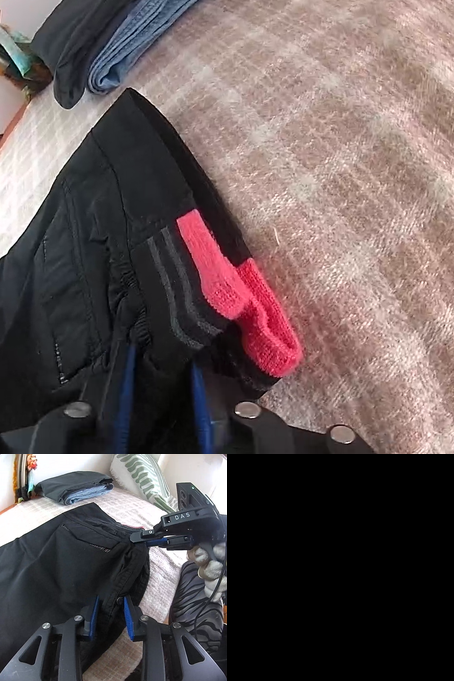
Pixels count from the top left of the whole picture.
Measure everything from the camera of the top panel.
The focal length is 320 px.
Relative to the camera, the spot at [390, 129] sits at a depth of 12.4 centimeters.
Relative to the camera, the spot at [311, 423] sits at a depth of 10.1 centimeters.
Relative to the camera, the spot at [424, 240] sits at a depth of 10.4 centimeters.
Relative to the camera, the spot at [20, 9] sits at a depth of 33.1 centimeters.
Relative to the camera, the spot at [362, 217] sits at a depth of 12.0 centimeters.
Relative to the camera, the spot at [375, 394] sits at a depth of 9.4 centimeters.
